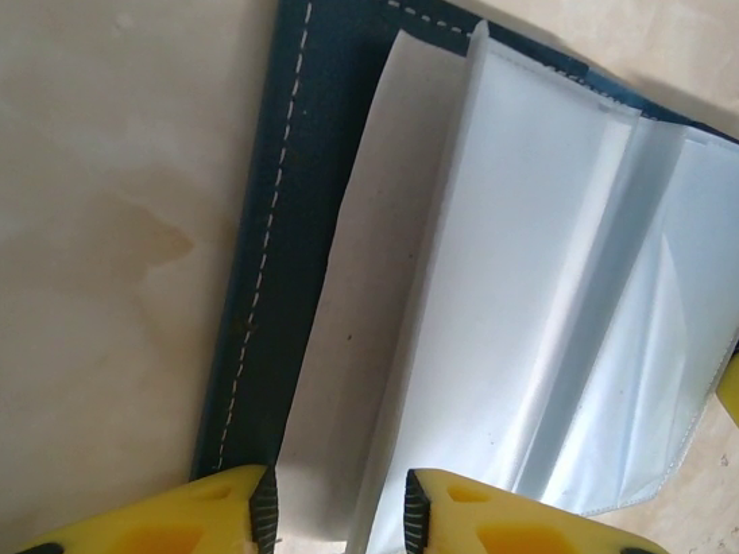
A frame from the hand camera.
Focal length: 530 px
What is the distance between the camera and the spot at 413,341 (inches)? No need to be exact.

I'd estimate 4 inches.

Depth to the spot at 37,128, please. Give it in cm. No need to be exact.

It's roughly 6 centimeters from the lens.

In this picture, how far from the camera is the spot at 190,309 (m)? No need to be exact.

Approximately 0.08 meters.

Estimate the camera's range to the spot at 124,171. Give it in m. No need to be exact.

Maybe 0.07 meters.

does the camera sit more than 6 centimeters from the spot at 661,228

Yes

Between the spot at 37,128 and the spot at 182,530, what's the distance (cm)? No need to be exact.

About 5 centimeters apart.

